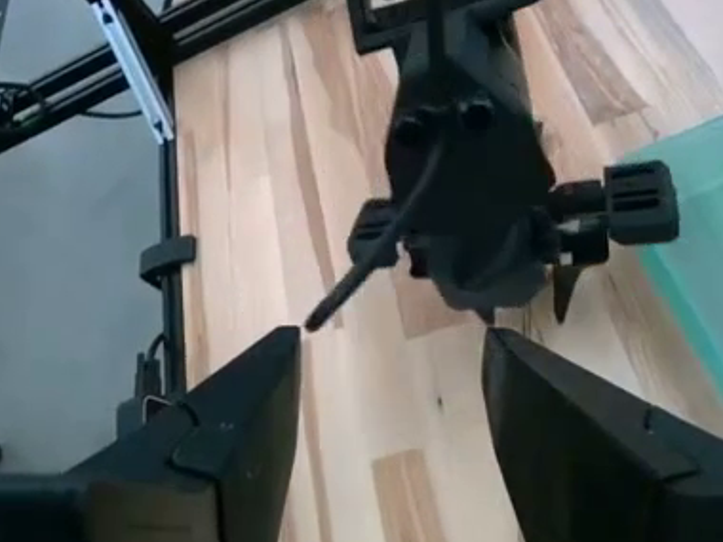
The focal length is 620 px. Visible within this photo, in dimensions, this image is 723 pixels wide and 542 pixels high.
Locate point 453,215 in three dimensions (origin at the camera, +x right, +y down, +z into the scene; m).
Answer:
(0.038, -0.023, 0.257)

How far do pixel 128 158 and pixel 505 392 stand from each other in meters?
2.07

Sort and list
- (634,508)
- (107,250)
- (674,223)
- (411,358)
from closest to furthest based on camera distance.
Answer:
(634,508) < (674,223) < (411,358) < (107,250)

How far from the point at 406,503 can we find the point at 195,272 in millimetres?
271

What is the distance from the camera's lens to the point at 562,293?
15.00 inches

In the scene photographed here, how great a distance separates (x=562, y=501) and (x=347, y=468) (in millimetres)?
363

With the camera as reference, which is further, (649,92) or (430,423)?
(649,92)

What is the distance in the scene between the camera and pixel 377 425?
43.0 centimetres

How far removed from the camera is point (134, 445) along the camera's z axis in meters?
0.07

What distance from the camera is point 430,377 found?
0.43 meters

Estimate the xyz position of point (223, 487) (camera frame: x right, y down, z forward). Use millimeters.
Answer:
(-14, 21, 61)

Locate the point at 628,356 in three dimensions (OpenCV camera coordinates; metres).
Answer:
(0.165, 0.053, 0.392)

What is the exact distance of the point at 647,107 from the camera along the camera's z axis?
457mm

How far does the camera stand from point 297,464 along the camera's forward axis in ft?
1.44

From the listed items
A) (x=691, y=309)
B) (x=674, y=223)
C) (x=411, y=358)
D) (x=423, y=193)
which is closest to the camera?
(x=423, y=193)

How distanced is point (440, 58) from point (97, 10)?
0.52m

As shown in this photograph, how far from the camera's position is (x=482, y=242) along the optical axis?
272 millimetres

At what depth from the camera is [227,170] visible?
588 millimetres

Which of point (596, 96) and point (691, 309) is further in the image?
point (596, 96)

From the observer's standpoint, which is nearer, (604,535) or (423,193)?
(604,535)

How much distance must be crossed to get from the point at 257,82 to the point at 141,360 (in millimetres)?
305

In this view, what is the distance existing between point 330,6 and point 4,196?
1.95m

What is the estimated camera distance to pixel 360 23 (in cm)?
26.5
